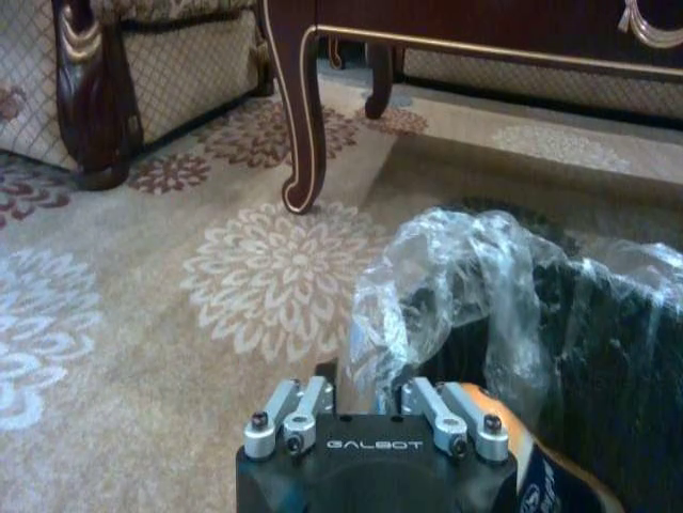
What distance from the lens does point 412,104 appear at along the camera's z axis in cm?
153.4

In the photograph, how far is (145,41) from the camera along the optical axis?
0.897m

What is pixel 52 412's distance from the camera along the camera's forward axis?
43.7 centimetres

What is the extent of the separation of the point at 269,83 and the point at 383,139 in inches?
22.66

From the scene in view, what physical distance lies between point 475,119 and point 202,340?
128.8 centimetres

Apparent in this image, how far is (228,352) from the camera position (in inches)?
20.93

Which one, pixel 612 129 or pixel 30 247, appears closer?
pixel 30 247

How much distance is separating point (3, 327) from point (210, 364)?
0.328 m

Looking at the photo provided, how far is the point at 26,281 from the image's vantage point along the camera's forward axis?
0.607 metres

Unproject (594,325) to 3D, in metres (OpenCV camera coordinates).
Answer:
(0.159, 0.032, 0.219)

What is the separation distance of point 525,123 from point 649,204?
56.8 centimetres

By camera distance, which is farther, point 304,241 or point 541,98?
point 541,98

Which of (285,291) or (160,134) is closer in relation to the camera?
(285,291)

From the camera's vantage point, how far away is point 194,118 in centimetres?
113.0

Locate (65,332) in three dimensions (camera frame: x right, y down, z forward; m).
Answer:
(-0.436, 0.086, 0.534)

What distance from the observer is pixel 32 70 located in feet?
2.383

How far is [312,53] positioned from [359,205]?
29.4 centimetres

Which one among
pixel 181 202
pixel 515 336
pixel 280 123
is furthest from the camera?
pixel 280 123

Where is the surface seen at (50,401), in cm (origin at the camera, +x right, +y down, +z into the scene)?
(-38.5, 14.0, 44.8)

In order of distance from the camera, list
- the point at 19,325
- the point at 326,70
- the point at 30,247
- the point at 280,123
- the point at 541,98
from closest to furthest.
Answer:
the point at 19,325
the point at 30,247
the point at 280,123
the point at 541,98
the point at 326,70

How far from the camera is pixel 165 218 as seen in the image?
2.609 ft

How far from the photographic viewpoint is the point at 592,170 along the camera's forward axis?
1.111 meters

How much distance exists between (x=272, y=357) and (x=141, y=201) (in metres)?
0.548
